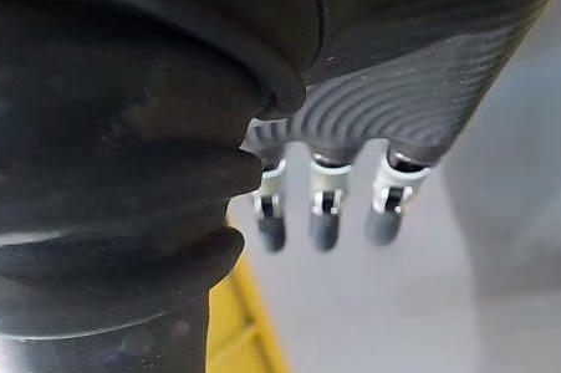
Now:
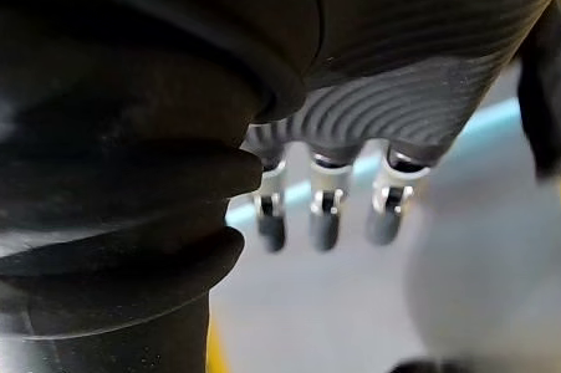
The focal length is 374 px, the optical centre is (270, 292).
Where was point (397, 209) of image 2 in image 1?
on the gripper
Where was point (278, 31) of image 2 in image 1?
on the gripper
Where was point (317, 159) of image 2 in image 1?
on the gripper
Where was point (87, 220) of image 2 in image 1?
on the gripper
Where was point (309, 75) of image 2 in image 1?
on the gripper
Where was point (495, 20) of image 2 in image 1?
on the gripper
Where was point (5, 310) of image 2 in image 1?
on the gripper
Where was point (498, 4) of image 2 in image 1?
on the gripper
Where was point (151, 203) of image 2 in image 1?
on the gripper
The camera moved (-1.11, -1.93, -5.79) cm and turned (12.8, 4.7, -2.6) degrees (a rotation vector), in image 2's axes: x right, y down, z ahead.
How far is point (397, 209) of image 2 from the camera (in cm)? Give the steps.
Same point in image 1: it moves with the camera, so can't triangulate
Estimated depth ≈ 16.3 cm
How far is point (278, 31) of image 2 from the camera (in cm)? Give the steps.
Same point in image 1: it moves with the camera, so can't triangulate
Estimated depth ≈ 5.2 cm
